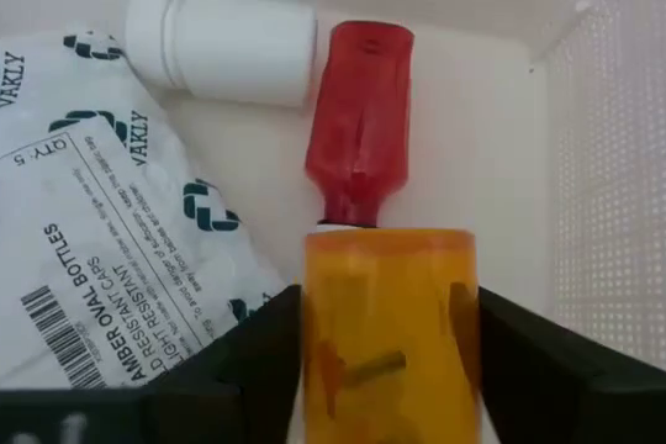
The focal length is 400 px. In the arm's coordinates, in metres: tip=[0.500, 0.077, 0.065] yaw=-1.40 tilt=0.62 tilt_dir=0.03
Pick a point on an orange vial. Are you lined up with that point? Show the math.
Orange vial: at (389, 333)
Spot straight below the gripper: (376, 295)
Gap right in the picture: about -0.003 m
Gap up in the picture: about -0.011 m
Picture right, in the arm's axes = (cos(yaw), sin(yaw)) = (cos(-1.40), sin(-1.40)) = (0.170, -0.985)
Picture up, in the arm's axes = (-sin(yaw), cos(yaw)) = (0.985, 0.170)
Move = gap right * picture right + gap up * picture up = -0.003 * (0.170, -0.985) + (-0.011) * (0.985, 0.170) = (-0.011, 0.001) m
Goal = tip + move = (0.500, 0.077) + (-0.011, 0.001) = (0.489, 0.078) m
Length of the move = sqrt((-0.011)^2 + 0.001^2) = 0.011 m
Lined up (within 0.02 m)? 0.011 < 0.02, so yes
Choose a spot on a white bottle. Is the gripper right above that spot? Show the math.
White bottle: at (220, 48)
Spot straight below the gripper: (376, 295)
Gap right in the picture: about -0.054 m
Gap up in the picture: about 0.095 m
Picture right, in the arm's axes = (cos(yaw), sin(yaw)) = (cos(-1.40), sin(-1.40)) = (0.170, -0.985)
Picture up, in the arm's axes = (-sin(yaw), cos(yaw)) = (0.985, 0.170)
Move = gap right * picture right + gap up * picture up = -0.054 * (0.170, -0.985) + 0.095 * (0.985, 0.170) = (0.084, 0.069) m
Goal = tip + move = (0.500, 0.077) + (0.084, 0.069) = (0.584, 0.146) m
Length of the move = sqrt(0.084^2 + 0.069^2) = 0.109 m
Lined up (within 0.02 m)? 0.109 >= 0.02, so no
